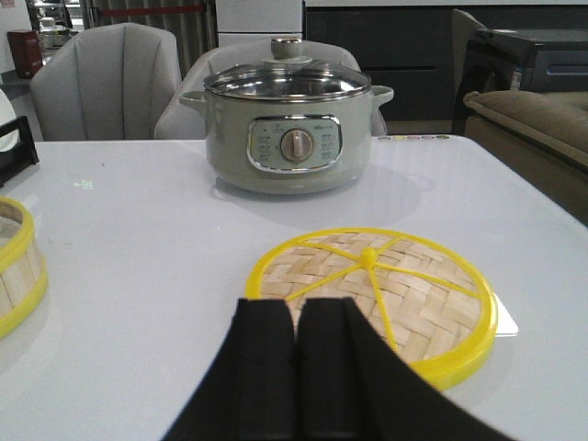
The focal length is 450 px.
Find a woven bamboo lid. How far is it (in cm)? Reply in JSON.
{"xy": [429, 303], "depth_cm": 36.7}
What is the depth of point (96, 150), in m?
0.822
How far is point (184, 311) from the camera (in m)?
0.407
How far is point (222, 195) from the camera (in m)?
0.637
